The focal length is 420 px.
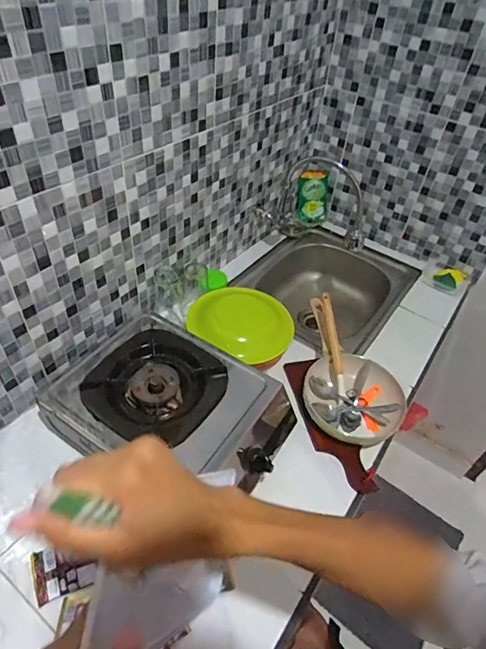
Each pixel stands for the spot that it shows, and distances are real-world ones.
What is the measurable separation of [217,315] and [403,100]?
2.348 feet

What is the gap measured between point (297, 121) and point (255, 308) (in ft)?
1.82

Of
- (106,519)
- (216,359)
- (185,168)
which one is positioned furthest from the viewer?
(185,168)

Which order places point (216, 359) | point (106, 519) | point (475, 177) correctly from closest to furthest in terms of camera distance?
1. point (106, 519)
2. point (216, 359)
3. point (475, 177)

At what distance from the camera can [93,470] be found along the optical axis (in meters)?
0.28

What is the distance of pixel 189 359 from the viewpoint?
30.32 inches

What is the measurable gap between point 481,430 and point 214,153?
132.2 centimetres

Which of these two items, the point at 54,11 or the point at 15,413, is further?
the point at 15,413

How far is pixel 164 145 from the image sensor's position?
0.77 m

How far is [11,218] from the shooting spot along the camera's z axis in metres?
0.60

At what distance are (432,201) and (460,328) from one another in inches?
16.24

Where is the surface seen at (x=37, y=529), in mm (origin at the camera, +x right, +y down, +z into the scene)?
(-123, 123, 251)

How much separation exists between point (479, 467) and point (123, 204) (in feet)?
5.15

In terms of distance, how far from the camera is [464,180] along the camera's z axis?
3.478ft

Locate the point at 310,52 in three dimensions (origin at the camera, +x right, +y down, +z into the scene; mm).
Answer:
(160, -647, 997)

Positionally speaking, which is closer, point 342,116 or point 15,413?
point 15,413

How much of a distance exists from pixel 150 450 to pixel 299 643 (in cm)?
52.7

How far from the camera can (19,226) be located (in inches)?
24.21

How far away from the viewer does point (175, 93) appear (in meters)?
0.73

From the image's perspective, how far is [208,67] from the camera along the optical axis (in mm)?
764

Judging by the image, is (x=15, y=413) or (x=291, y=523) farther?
(x=15, y=413)

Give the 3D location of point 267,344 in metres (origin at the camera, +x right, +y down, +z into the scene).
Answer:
(0.052, 0.042, 0.891)

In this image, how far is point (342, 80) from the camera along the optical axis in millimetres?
1106
